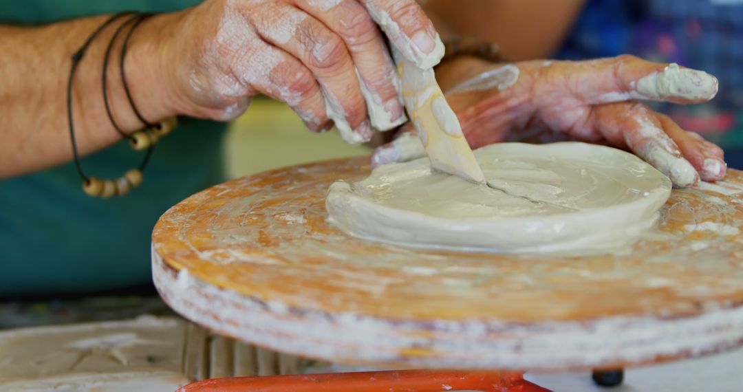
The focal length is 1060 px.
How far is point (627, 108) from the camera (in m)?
0.59
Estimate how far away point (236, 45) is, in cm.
54.2
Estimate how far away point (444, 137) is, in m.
0.52
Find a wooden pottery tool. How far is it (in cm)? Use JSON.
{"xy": [435, 122], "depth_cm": 52.5}
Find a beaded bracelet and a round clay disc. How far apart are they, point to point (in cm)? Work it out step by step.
Beaded bracelet: pixel (135, 137), depth ~ 64.6 cm
Round clay disc: pixel (507, 202), depth ~ 49.0 cm
Offset across the image ~ 21.0 cm
Depth offset = 64.6 - 49.0 = 15.6 cm
Straight-line distance = sqrt(offset across the image**2 + depth offset**2) = sqrt(21.0**2 + 15.6**2) = 26.2 cm
